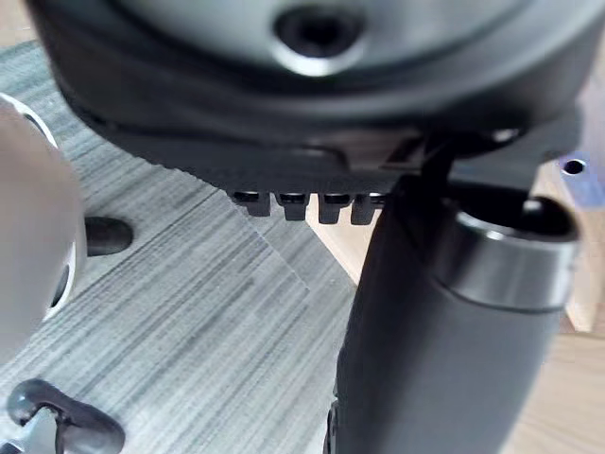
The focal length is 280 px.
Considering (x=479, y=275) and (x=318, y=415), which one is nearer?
(x=479, y=275)

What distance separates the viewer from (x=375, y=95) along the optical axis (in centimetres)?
4.3

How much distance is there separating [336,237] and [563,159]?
44.8cm

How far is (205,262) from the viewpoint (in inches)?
23.22

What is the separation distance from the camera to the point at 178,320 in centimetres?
55.8

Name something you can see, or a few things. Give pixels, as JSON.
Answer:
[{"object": "silver-grey ring", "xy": [506, 260]}]

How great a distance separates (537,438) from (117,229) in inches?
29.18

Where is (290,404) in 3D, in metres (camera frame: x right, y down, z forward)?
(-0.054, 0.384, 0.667)

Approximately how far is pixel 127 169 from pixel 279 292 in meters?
0.39

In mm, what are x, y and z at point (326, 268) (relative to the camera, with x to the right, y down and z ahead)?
(33, 70, 738)

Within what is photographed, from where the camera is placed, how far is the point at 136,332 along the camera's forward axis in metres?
0.52

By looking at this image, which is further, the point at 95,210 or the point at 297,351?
the point at 297,351

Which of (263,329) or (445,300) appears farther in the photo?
(263,329)

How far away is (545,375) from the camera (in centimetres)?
42.9

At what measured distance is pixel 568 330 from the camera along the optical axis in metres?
0.44

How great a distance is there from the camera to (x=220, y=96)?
0.144ft

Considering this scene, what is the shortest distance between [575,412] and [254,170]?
0.55 meters

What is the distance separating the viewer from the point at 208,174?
74 mm
